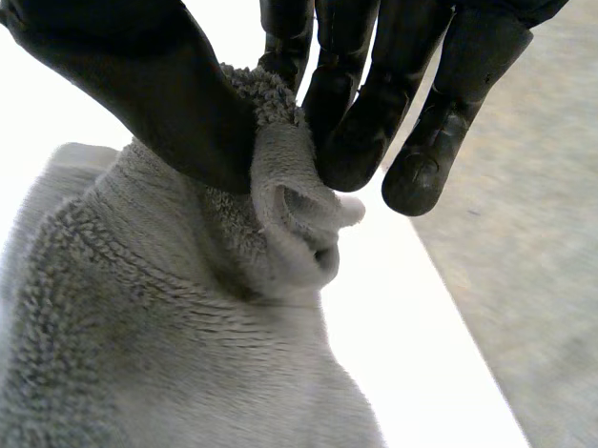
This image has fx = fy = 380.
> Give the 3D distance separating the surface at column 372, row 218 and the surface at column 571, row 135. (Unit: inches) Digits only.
12.4
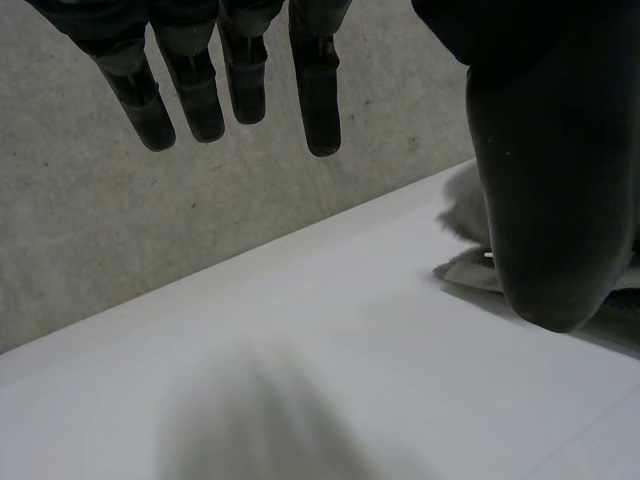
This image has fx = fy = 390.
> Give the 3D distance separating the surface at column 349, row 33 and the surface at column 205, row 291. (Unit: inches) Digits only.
19.3
